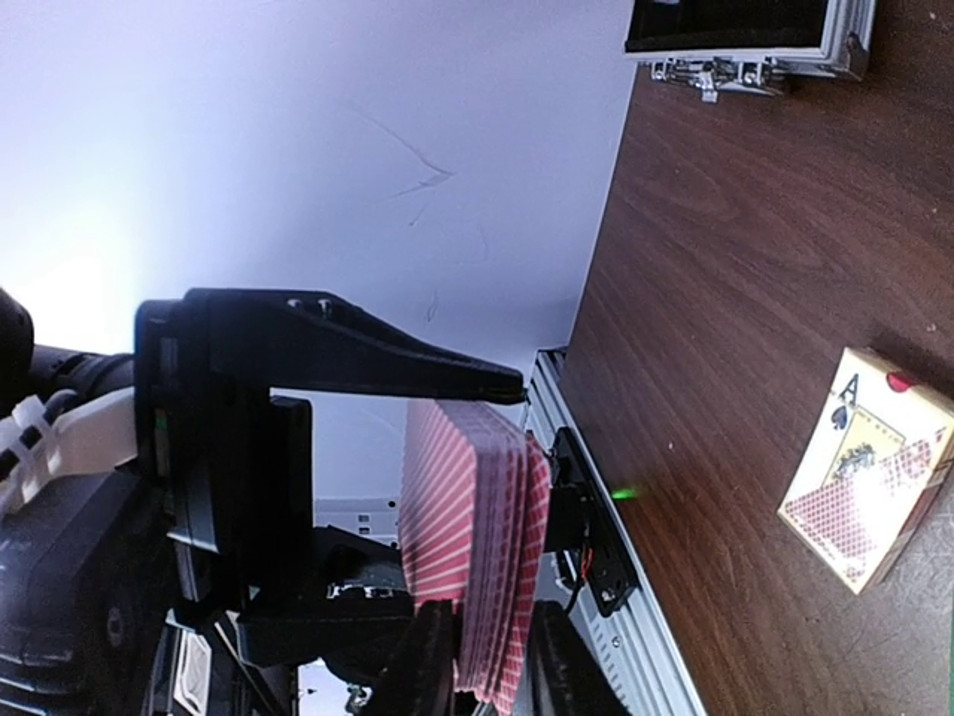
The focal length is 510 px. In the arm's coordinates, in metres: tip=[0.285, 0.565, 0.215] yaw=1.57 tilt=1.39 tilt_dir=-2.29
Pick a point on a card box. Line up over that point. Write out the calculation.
Card box: pixel (865, 470)
Where the gripper would land: (492, 625)
Error right in the picture ≈ -0.033 m (measured in the arm's xy plane; from this camera angle, the point appears right of the landing spot)
Error up in the picture ≈ 0.025 m
Picture right, in the arm's axes = (cos(yaw), sin(yaw)) = (cos(1.57), sin(1.57)) = (0.001, 1.000)
Picture up, in the arm's axes = (-sin(yaw), cos(yaw)) = (-1.000, 0.001)
Move = error right × picture right + error up × picture up = -0.033 × (0.001, 1.000) + 0.025 × (-1.000, 0.001) = (-0.025, -0.033) m
Goal = tip + move = (0.285, 0.565) + (-0.025, -0.033) = (0.260, 0.532) m
Distance to move = √((-0.025)² + (-0.033)²) = 0.041 m
Already lined up (within 0.02 m)? 0.041 ≥ 0.02, so no
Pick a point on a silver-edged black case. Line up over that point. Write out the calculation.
Silver-edged black case: pixel (746, 38)
Where the gripper would land: (492, 625)
Error right in the picture ≈ -0.007 m (measured in the arm's xy plane; from this camera angle, the point appears right of the landing spot)
Error up in the picture ≈ 0.235 m
Picture right, in the arm's axes = (cos(yaw), sin(yaw)) = (cos(1.57), sin(1.57)) = (0.001, 1.000)
Picture up, in the arm's axes = (-sin(yaw), cos(yaw)) = (-1.000, 0.001)
Move = error right × picture right + error up × picture up = -0.007 × (0.001, 1.000) + 0.235 × (-1.000, 0.001) = (-0.235, -0.007) m
Goal = tip + move = (0.285, 0.565) + (-0.235, -0.007) = (0.050, 0.558) m
Distance to move = √((-0.235)² + (-0.007)²) = 0.235 m
Already lined up (within 0.02 m)? 0.235 ≥ 0.02, so no
